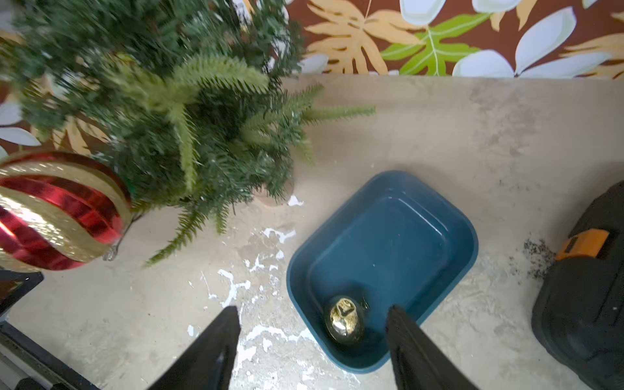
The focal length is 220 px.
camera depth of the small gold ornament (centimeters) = 28.5
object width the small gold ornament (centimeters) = 5.2
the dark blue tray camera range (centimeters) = 36.1
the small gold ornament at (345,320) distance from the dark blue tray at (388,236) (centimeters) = 14.4
